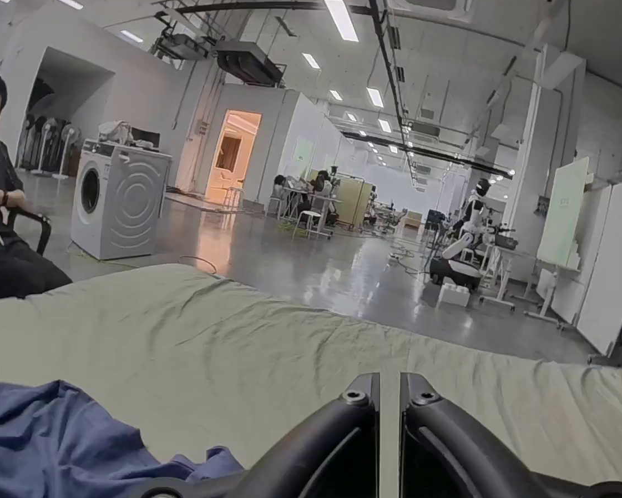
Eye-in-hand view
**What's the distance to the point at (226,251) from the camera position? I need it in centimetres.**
Around 365.0 centimetres.

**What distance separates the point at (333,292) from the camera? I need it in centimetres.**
Around 299.8 centimetres.

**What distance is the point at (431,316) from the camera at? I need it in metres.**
Around 2.732 metres.

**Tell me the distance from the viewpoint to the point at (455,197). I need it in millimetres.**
Around 6955 millimetres.

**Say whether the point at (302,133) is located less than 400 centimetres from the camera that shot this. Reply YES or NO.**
NO.

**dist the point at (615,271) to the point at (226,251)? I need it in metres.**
Around 4.135 metres.

